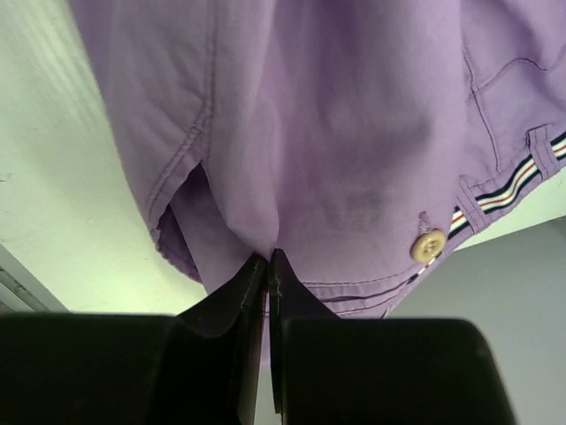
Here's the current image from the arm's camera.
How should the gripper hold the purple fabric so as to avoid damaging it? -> Gently, without pulling hard
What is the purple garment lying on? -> The purple garment is lying on a pale surface.
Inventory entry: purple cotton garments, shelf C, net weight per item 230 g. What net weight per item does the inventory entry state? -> The inventory entry states a net weight of 230 g per item.
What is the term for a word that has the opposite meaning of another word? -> An antonym
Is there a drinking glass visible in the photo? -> No, there is no drinking glass visible in the photo.
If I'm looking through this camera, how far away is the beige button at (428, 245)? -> About 15.1 centimeters
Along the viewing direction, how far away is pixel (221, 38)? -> About 9.8 centimeters
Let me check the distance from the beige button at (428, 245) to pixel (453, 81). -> About 6.8 centimeters
